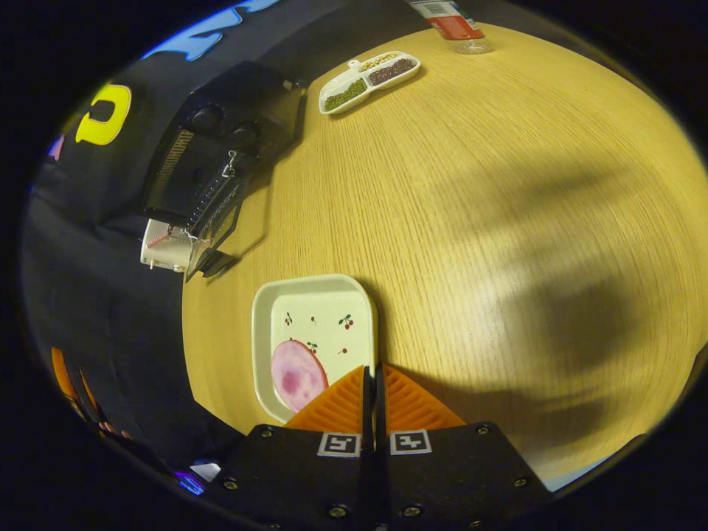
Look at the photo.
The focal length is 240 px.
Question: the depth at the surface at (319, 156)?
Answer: 9.4 inches

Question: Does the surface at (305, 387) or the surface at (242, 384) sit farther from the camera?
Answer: the surface at (242, 384)

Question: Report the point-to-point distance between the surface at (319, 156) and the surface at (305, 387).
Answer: 10.3 inches

